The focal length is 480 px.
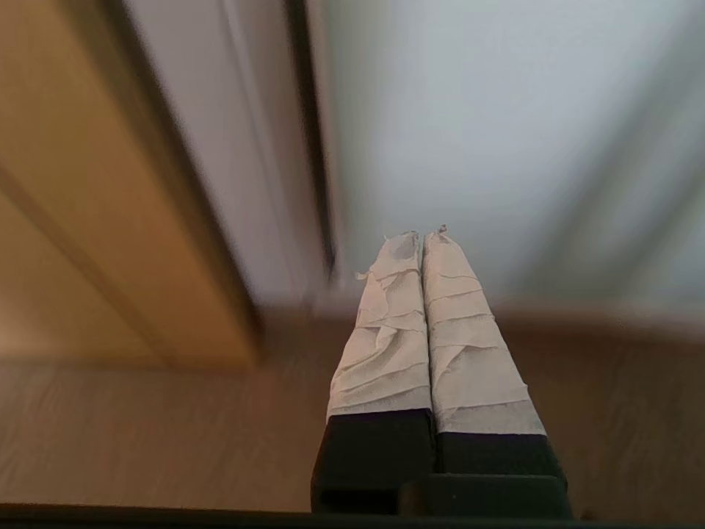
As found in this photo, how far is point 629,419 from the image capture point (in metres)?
0.83

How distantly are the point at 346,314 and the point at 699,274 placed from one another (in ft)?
2.04

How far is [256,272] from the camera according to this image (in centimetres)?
81.6

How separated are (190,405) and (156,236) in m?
0.45

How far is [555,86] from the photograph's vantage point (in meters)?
0.52

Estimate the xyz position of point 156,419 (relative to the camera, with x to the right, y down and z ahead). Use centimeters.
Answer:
(-34.5, 27.4, 85.2)

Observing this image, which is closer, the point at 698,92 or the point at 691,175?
the point at 698,92

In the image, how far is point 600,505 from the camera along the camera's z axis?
75.6cm

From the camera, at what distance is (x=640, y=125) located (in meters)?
0.55

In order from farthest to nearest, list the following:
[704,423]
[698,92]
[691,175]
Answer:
[704,423], [691,175], [698,92]

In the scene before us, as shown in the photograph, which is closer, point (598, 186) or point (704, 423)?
point (598, 186)

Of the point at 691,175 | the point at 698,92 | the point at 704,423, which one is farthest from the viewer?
the point at 704,423

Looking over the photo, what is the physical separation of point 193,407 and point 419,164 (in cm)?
58.5

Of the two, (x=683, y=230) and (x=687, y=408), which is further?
(x=687, y=408)

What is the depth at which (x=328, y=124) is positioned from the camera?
0.58 metres

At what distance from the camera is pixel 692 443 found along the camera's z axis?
2.647 ft

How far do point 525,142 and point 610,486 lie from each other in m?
0.59

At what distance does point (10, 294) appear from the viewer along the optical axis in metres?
0.68

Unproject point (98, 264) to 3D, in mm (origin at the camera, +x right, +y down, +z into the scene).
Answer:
(-309, 0, 591)

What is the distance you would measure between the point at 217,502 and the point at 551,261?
2.203 feet

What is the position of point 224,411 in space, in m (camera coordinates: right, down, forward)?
(-0.228, 0.262, 0.857)

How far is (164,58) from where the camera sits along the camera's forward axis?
47.1 cm

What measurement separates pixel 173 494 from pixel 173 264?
43.8cm
